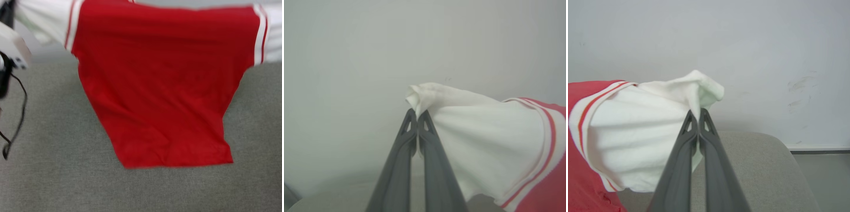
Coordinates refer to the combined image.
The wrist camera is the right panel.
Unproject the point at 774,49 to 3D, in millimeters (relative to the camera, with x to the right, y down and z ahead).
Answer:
(212, -184, 480)

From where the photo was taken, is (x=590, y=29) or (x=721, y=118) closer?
(x=590, y=29)

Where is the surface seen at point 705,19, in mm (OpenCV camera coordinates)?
(-12, -244, 401)

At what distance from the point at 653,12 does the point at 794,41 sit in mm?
437

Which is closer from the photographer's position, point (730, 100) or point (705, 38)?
point (705, 38)

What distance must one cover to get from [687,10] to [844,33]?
49.9cm

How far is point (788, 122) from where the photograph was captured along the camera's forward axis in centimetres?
71.0

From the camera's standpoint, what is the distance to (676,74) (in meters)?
0.495

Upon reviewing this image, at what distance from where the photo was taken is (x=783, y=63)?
517 millimetres

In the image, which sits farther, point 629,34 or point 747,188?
point 629,34

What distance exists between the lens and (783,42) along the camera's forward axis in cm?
47.0

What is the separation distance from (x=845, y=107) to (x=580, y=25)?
1029mm

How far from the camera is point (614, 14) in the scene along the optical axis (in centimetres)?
36.4

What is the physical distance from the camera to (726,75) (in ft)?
1.704

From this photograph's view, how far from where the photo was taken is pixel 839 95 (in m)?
0.627

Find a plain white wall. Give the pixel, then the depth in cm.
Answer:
(773,44), 46.8 cm

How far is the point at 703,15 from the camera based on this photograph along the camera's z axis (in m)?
0.394

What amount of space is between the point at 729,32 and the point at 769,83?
24.7 centimetres
